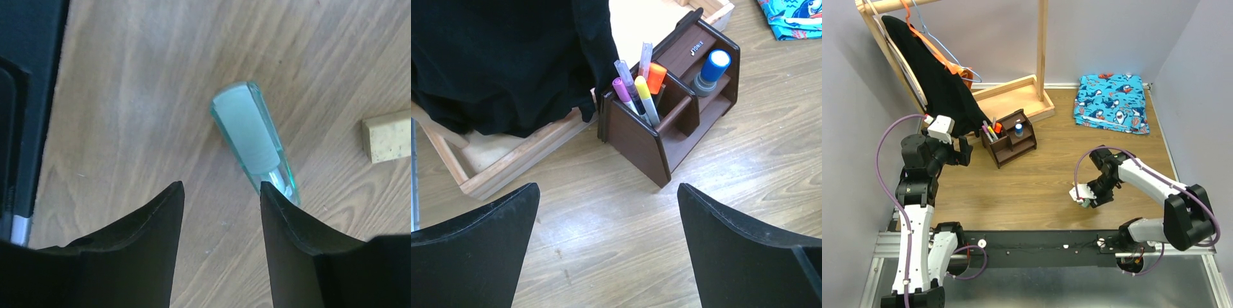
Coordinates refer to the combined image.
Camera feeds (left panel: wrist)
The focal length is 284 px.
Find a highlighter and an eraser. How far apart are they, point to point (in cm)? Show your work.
Highlighter: pixel (248, 131), depth ≈ 14.4 cm
Eraser: pixel (399, 134), depth ≈ 14.0 cm
Offset in the image plane ≈ 7.6 cm
Depth offset = 14.4 - 14.0 = 0.4 cm
Total distance = √(offset in the image plane² + depth offset²) = √(7.6² + 0.4²) = 7.6 cm
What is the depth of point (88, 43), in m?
0.142
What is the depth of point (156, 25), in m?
0.136
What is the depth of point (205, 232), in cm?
19.7
